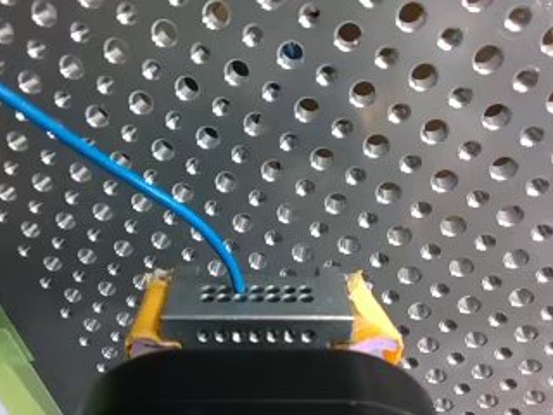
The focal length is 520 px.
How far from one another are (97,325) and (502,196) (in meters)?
0.200

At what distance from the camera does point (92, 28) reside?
0.185 metres

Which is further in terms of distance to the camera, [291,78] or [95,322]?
[95,322]

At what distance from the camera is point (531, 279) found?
0.699 ft

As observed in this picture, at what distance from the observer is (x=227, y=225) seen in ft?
0.723

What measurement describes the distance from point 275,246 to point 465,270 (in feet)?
0.256

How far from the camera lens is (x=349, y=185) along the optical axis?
20.3 cm

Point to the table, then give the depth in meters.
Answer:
(438,173), 0.201 meters

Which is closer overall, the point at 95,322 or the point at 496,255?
the point at 496,255

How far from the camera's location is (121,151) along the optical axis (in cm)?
20.9

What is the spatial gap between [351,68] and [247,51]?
1.42 inches

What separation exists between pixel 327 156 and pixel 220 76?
51 mm

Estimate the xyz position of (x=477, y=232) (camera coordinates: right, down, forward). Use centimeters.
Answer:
(7.7, 1.0, 20.5)

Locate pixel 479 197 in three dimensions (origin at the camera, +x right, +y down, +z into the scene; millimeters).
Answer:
(76, -3, 201)

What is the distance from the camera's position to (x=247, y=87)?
0.619ft

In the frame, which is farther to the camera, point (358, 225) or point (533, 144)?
point (358, 225)

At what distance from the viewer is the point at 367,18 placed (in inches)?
6.77

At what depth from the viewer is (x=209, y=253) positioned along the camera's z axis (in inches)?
9.03
